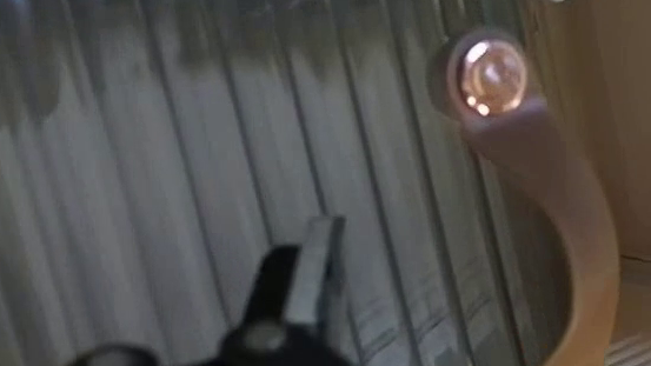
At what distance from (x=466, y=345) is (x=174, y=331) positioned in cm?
5.9

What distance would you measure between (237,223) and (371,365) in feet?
0.131

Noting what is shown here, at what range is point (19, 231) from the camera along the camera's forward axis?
0.497 ft

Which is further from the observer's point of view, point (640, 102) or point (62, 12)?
point (640, 102)

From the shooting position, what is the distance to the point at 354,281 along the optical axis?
0.565 ft

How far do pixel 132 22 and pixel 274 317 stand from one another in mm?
61

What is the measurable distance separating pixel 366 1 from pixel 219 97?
3.5 centimetres

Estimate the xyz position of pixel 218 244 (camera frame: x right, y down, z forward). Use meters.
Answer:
(-0.019, 0.011, 0.163)

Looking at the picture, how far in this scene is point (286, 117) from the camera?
166 mm

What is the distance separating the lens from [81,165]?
15.5cm

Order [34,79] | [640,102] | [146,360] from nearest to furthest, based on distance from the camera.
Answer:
[146,360] < [34,79] < [640,102]

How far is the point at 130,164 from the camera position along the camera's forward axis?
15.7 centimetres

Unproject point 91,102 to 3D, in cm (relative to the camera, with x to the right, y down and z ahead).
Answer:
(-4.0, -1.4, 15.5)

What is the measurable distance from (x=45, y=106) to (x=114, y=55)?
0.014m

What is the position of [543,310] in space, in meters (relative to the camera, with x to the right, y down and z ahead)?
(0.045, 0.027, 0.178)

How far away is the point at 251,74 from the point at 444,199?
0.047m

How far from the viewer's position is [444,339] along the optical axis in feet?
0.581

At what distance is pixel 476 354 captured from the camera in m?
0.178

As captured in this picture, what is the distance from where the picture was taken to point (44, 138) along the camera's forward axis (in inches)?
6.00

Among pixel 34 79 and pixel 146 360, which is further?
pixel 34 79

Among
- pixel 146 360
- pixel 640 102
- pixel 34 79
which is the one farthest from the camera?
pixel 640 102

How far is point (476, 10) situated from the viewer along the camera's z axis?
6.91 inches

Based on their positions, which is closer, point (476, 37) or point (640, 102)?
point (476, 37)
